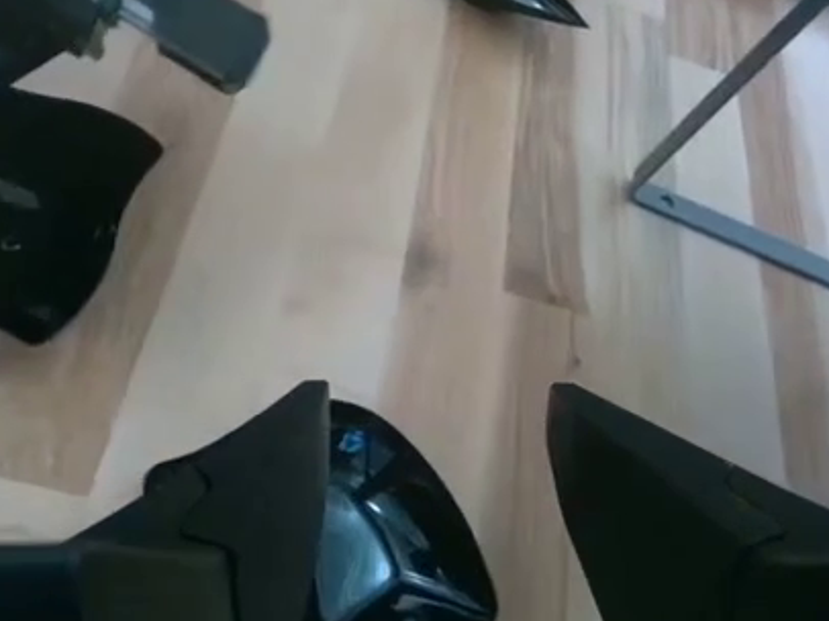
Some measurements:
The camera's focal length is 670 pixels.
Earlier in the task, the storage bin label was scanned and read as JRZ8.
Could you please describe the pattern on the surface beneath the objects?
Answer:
It has a wood-grain pattern of planks in lighter and darker brown tones.
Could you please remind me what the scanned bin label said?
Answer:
It said JRZ8.
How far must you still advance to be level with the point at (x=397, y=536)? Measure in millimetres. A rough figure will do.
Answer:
68 millimeters.
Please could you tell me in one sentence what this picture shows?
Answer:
It shows a gripper's dark fingers above a wooden surface with shiny black objects and an angled grey metal piece.
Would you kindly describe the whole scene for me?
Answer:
A wrist or gripper camera looks down at a wooden surface, with two dark gripper fingers at the bottom of the view. Several glossy black objects sit around the surface, one of them partly behind the left finger. At the upper right there is a thin grey metal piece with an angled shape, and part of a dark device shows at the upper left.
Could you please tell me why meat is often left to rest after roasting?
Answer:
Resting helps the meat hold on to its juices when it is sliced.
